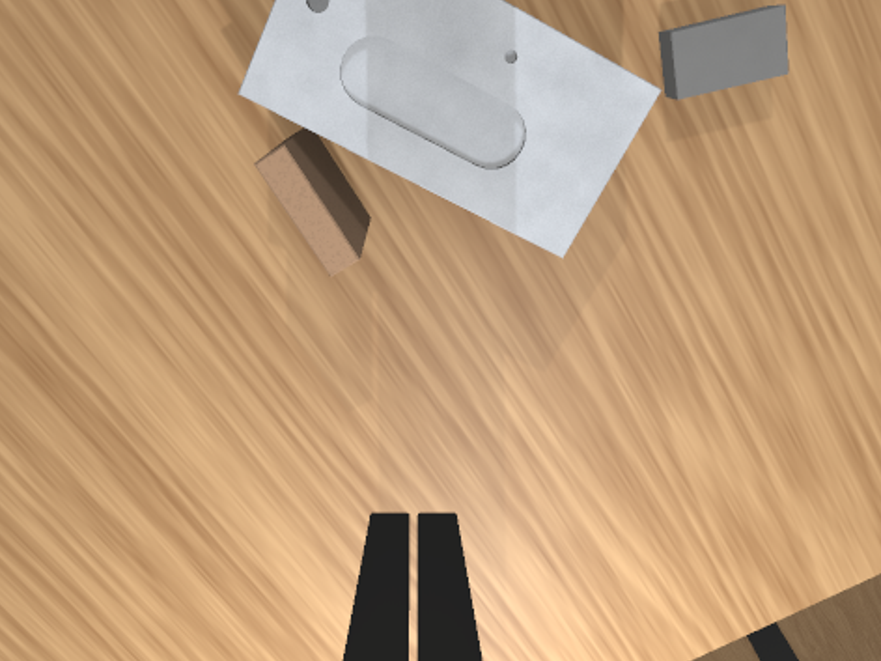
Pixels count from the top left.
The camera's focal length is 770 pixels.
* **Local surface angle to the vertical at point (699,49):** 90°
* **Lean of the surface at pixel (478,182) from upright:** 90°
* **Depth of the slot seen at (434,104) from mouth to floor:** 4 mm
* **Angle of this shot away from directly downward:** 21°
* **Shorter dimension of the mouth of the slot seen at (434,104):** 28 mm
